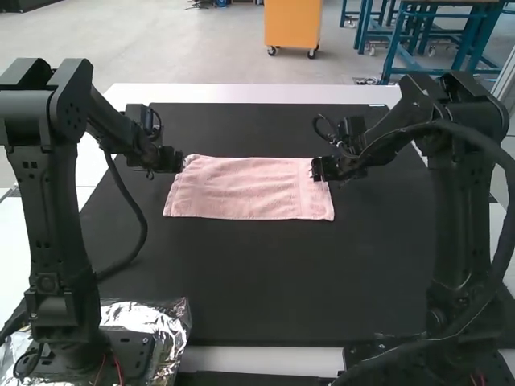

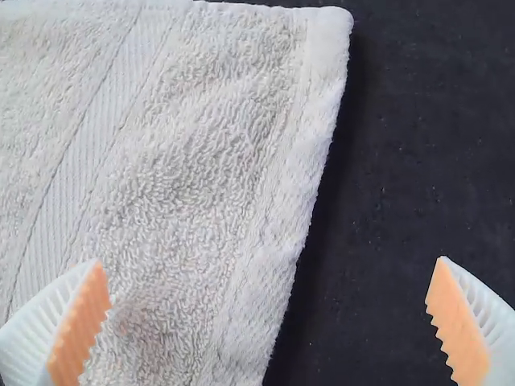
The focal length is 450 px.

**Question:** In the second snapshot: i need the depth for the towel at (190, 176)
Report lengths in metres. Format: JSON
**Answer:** {"value_m": 0.133}

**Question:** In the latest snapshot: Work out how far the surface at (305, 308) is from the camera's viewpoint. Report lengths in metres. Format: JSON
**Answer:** {"value_m": 0.123}

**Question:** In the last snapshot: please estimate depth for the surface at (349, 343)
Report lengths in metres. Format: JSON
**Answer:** {"value_m": 0.119}

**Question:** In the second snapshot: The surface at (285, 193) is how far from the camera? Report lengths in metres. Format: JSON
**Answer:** {"value_m": 0.129}

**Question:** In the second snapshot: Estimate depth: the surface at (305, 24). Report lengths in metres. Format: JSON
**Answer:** {"value_m": 0.151}

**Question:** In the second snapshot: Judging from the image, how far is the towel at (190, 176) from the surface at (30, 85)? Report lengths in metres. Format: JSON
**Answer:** {"value_m": 0.084}

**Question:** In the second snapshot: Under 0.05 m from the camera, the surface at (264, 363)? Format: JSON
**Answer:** {"value": false}

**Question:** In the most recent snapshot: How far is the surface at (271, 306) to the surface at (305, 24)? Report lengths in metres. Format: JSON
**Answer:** {"value_m": 0.101}

